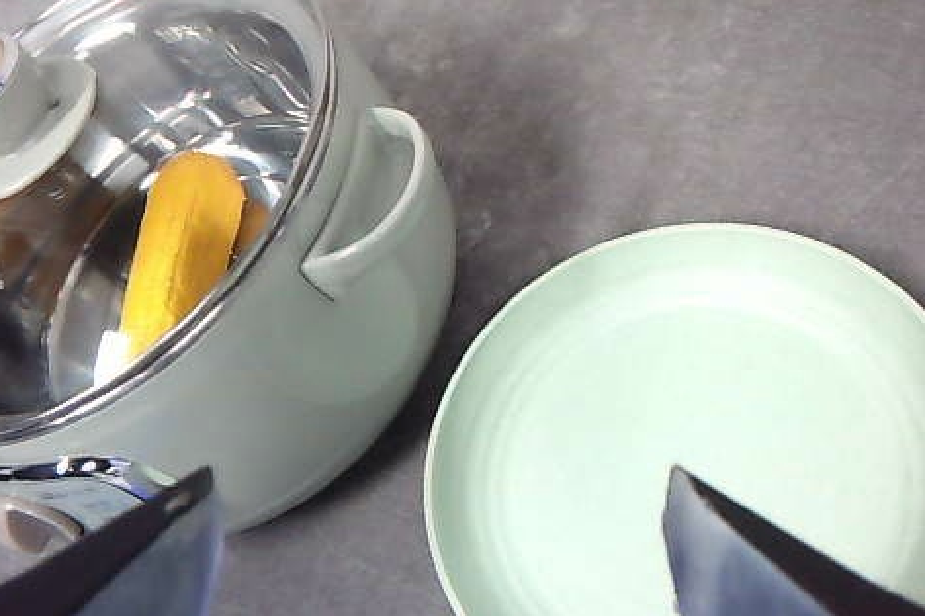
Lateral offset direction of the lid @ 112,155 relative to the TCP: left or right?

Left

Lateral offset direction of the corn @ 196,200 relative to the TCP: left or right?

Left

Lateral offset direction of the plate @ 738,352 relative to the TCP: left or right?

Right

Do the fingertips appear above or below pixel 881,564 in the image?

Above

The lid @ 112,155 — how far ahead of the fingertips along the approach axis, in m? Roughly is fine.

0.36 m

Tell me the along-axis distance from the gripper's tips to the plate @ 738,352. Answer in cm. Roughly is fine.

21 cm

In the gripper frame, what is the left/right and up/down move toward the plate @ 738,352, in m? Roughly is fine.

Right by 0.12 m / down by 0.07 m

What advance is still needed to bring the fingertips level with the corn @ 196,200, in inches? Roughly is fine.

11 in

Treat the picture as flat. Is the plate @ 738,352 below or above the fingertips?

Above

